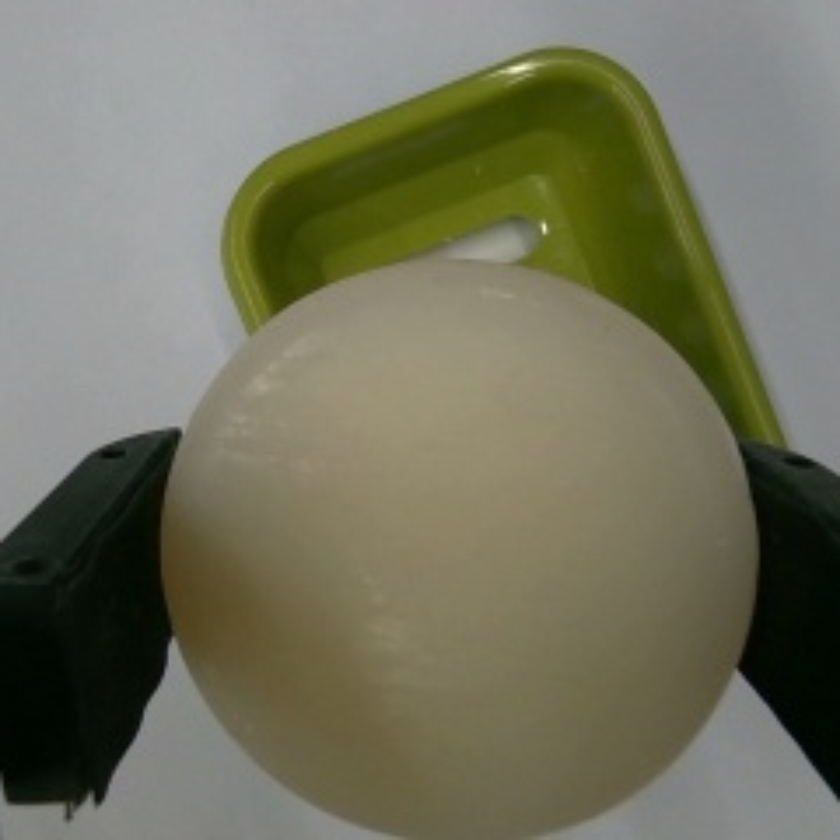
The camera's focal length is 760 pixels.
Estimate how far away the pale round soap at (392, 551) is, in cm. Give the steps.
Real span ≈ 6.3 cm
Endpoints: (166, 551), (754, 551)
Span in pixels = 754 − 166 = 588 px
Depth = focal length × real span / span in pixels = 760 × 6.3 / 588 = 8.1 cm
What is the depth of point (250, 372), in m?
0.080
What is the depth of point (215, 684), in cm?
8.2
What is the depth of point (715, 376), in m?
0.158
